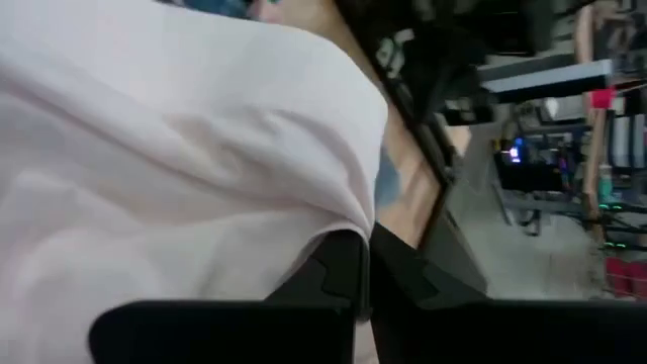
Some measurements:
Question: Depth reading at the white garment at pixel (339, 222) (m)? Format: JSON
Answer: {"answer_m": 0.098}

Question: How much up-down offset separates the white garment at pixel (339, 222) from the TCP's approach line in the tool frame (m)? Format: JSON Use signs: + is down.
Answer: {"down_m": -0.010}

